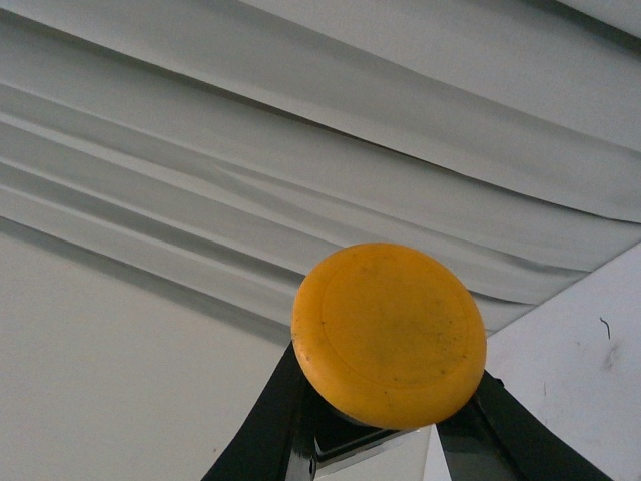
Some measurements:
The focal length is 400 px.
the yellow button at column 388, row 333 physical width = 35 millimetres
